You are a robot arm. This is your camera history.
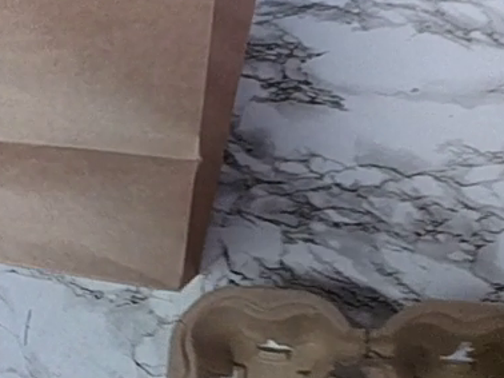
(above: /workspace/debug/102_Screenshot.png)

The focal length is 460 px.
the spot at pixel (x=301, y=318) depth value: 241 mm
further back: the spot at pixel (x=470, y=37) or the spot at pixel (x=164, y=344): The spot at pixel (x=470, y=37)
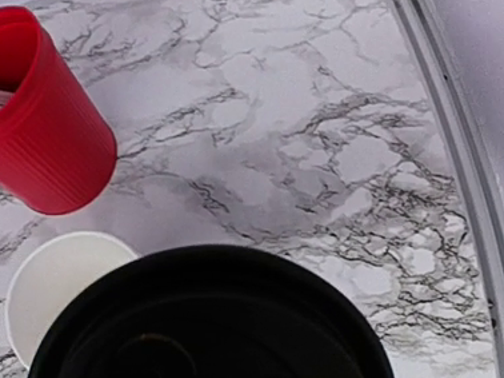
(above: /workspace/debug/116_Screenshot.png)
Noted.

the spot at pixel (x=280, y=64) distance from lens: 426 mm
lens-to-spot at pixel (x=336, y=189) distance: 377 mm
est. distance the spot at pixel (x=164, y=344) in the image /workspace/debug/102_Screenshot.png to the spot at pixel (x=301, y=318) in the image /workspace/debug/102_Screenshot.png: 104 mm
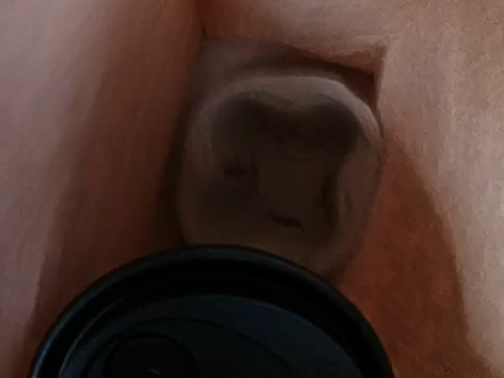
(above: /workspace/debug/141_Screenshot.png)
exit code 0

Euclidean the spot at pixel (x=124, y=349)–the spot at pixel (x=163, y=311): 10 mm
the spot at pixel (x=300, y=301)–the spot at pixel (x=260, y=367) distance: 16 mm
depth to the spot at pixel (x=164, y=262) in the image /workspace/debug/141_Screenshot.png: 88 mm
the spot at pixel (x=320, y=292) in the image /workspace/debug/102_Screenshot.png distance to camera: 285 mm
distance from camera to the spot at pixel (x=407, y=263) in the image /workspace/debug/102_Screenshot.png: 280 mm
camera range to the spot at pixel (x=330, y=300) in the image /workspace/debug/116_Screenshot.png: 92 mm
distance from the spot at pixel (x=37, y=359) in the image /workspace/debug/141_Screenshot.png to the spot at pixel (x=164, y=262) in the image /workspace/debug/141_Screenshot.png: 34 mm
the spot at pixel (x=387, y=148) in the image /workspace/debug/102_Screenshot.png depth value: 314 mm
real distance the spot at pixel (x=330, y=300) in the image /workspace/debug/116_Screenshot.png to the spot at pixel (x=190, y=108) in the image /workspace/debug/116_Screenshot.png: 341 mm
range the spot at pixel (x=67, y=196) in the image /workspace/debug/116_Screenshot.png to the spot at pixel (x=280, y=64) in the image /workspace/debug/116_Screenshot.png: 228 mm
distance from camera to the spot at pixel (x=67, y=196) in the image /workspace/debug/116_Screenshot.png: 356 mm
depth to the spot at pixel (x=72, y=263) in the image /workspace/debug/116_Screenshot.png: 247 mm
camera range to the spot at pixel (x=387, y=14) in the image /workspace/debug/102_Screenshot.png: 364 mm
